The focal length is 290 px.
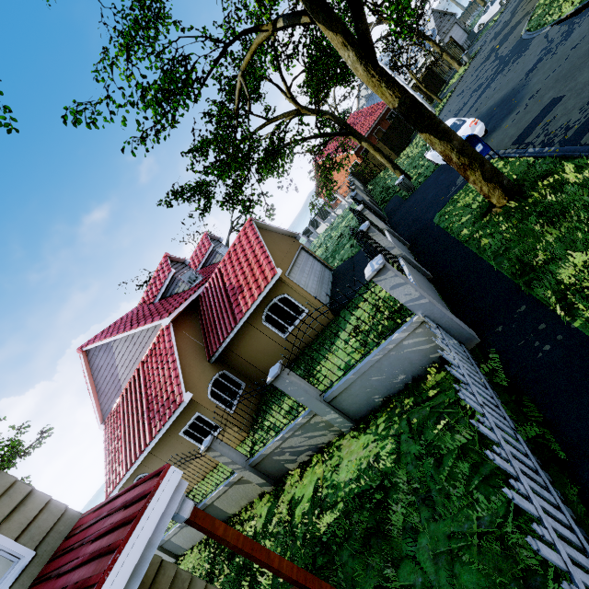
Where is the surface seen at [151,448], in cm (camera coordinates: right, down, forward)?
(-729, 785, 1499)

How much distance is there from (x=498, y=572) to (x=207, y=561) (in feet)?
29.8

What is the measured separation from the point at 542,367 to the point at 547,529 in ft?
8.01

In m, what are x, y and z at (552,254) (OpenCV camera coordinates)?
(4.54, -0.70, 5.18)

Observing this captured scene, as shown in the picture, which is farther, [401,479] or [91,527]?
[401,479]

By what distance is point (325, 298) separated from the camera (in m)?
14.6

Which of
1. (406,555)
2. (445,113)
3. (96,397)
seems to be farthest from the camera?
(445,113)

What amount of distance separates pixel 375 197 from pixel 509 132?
15.2 m

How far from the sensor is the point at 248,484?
28.4 feet

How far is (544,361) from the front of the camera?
13.9ft

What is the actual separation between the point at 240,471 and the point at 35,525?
17.3 ft

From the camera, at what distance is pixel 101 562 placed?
260cm

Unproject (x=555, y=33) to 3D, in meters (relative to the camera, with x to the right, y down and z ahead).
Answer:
(11.45, -11.45, 12.93)

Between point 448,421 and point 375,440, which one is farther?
point 375,440

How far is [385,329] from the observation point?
28.2 ft

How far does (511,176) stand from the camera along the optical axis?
8305mm

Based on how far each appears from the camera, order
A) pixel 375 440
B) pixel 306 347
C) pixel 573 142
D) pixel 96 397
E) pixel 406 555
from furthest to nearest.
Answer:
pixel 96 397
pixel 306 347
pixel 573 142
pixel 375 440
pixel 406 555

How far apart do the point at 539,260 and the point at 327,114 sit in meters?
16.7

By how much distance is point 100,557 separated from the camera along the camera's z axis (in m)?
2.70

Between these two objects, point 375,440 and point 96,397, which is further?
point 96,397

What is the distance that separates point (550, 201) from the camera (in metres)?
6.08

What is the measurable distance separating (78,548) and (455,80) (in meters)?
38.9

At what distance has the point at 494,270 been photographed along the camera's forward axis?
6387 mm
